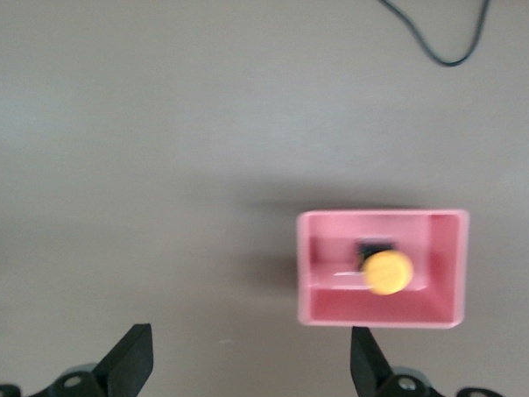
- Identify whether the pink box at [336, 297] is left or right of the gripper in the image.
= right
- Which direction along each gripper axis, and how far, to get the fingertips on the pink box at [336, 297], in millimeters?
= right: 78, down: 57, forward: 200
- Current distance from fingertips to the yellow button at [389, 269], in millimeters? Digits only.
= 179
